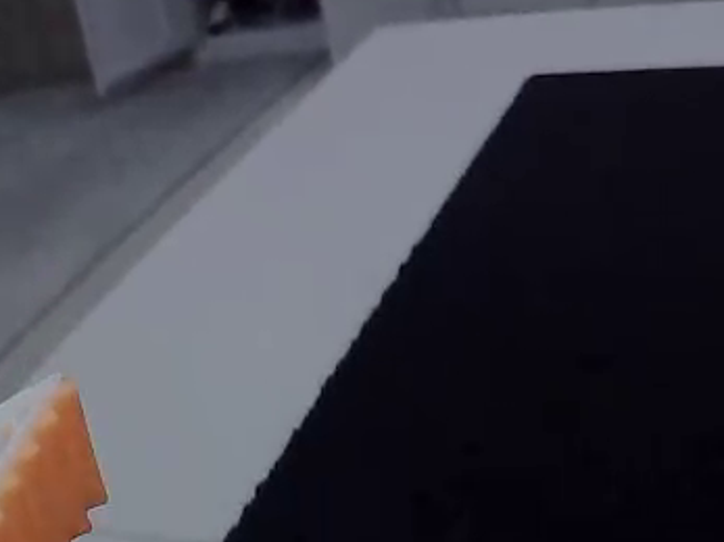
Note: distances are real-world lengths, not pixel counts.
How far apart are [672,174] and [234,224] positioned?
11.56 inches

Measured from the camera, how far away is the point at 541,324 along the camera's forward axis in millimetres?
556

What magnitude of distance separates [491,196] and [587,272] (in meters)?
0.13

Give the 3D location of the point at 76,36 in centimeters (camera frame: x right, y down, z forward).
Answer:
(-115.7, -90.2, 429.9)

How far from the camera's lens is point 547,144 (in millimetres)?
768

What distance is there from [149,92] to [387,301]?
3722mm

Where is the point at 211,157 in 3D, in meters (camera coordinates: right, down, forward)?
(-0.452, -0.332, 3.370)

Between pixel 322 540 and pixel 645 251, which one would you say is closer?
pixel 322 540

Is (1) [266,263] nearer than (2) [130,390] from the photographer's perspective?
No

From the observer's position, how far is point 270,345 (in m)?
0.61

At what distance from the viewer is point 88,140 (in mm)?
3812

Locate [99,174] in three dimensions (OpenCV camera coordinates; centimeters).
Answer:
(-83.1, -29.2, 347.0)

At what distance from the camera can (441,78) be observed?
990 mm

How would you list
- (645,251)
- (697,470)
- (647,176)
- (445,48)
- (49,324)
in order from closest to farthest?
1. (697,470)
2. (645,251)
3. (647,176)
4. (445,48)
5. (49,324)

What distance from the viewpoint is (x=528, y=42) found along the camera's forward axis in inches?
41.02

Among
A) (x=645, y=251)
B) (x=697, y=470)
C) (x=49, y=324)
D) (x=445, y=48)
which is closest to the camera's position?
(x=697, y=470)

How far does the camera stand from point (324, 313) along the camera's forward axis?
0.63 meters

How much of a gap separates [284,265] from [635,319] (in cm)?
24.1

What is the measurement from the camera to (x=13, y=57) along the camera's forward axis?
14.667 feet

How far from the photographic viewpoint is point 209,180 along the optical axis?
10.459ft

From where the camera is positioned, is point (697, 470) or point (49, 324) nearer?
point (697, 470)

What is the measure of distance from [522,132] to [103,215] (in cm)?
248.4

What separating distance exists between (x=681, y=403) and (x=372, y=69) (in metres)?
0.65
